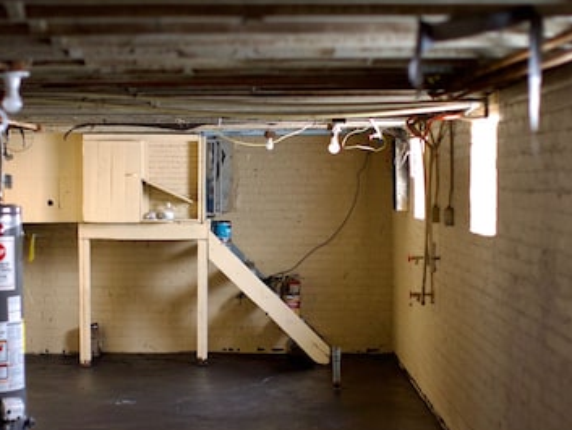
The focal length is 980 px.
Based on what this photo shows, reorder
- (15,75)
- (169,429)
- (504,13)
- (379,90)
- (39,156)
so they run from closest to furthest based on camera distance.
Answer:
(504,13) < (15,75) < (379,90) < (169,429) < (39,156)

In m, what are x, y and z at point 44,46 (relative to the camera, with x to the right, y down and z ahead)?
(-0.96, -0.67, 3.89)

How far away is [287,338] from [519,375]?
5.64m

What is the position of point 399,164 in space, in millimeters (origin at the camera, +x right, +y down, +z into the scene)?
(1062, -469, 9260)

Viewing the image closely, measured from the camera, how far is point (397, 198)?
9.40 m

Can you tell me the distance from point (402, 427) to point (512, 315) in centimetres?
238

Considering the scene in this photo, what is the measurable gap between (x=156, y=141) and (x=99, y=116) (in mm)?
1976

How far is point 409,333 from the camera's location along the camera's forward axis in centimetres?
915

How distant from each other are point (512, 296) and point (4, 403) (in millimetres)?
3061

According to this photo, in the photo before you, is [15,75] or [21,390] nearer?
[15,75]

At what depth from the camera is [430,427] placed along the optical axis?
7238 millimetres

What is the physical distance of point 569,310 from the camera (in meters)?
4.16

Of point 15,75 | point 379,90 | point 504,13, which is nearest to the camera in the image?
point 504,13

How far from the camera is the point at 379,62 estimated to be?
4.52 meters

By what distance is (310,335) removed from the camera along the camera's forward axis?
9692 mm

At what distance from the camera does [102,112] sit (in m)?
6.99

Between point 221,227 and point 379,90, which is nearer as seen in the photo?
point 379,90

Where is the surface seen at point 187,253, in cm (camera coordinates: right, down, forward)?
(-105, 41, 1035)

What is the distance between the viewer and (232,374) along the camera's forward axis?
9.27m

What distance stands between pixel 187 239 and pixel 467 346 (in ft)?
13.0

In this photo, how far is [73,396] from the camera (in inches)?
324

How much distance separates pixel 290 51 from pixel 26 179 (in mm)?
5931

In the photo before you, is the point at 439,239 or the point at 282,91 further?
the point at 439,239
